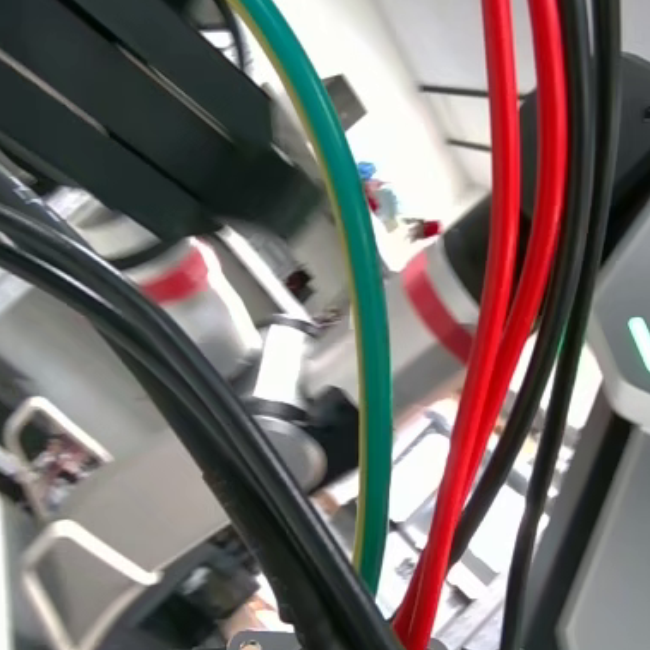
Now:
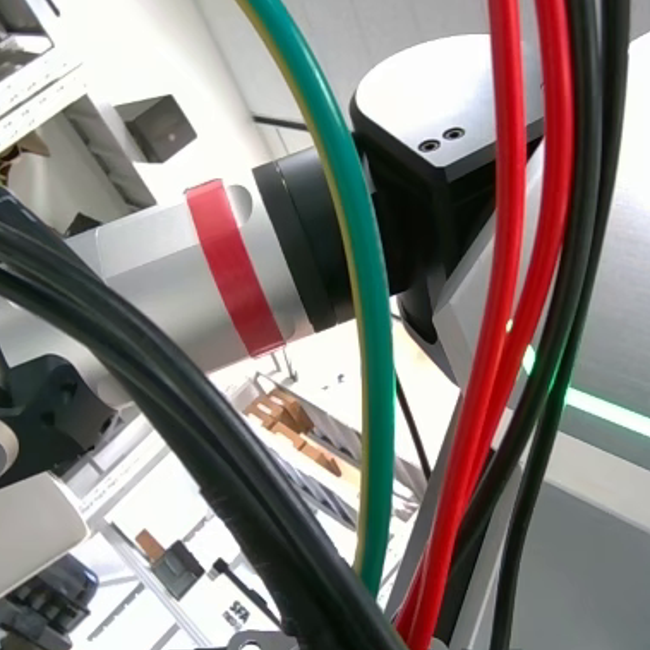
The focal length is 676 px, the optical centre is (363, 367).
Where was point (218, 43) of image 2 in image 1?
[385, 17]
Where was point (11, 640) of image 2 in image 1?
[212, 577]
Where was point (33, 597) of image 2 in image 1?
[228, 541]
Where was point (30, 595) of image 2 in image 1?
[225, 539]
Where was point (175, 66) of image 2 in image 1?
[345, 44]
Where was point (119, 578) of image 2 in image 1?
hidden
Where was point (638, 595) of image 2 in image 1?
out of view
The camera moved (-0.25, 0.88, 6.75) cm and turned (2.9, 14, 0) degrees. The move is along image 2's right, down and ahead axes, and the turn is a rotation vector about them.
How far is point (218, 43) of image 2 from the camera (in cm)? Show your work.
Match in image 1: (385, 17)
Lens distortion: small
Without the rotation = (385, 17) rotated by (-2.9, -14, 0) degrees = (219, 52)
Disparity in y = 52 - 43 = 9 px, too small to triangulate
Depth ≈ 300.5 cm
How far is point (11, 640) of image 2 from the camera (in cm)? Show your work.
Match in image 1: (212, 577)
Lens distortion: small
Without the rotation = (212, 577) rotated by (-2.9, -14, 0) degrees = (20, 637)
Disparity in x = 20 - 11 = 9 px, too small to triangulate
Depth ≈ 212.3 cm
